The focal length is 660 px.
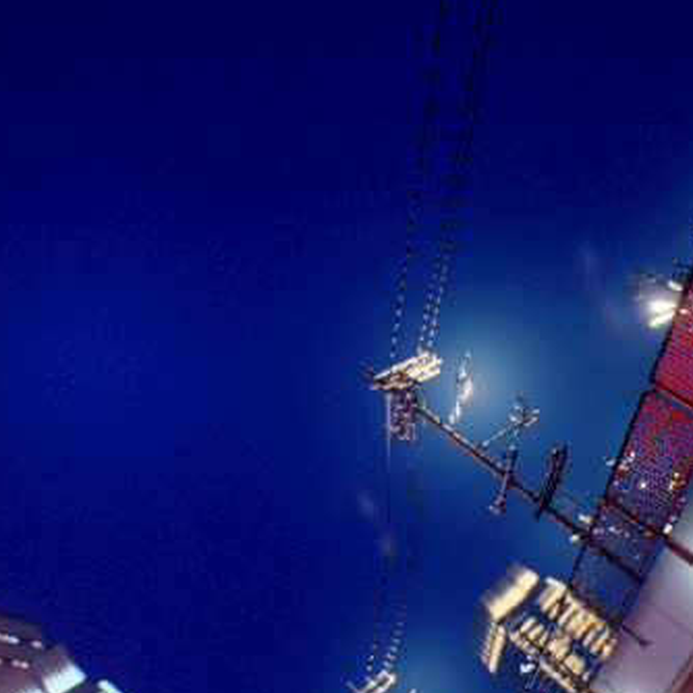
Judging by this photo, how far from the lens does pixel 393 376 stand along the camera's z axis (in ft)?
54.4

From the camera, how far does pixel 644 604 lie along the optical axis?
1060 centimetres

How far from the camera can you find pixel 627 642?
1123 centimetres

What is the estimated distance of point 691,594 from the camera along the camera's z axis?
967cm
